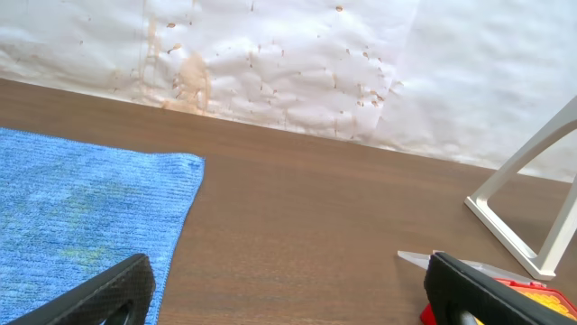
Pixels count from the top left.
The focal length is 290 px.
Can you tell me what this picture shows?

A brown tabletop holds a blue cloth, a white stand-like frame and a red and yellow item beside a pointed blade-like object, with a stained white covering behind and dark gripper fingers at the bottom.

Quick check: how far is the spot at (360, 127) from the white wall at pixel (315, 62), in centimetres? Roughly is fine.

17 centimeters

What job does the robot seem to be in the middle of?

It seems to be moving over a table of objects, but the exact task isn't clear.

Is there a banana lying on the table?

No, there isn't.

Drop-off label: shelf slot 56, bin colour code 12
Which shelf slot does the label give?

Shelf slot 56

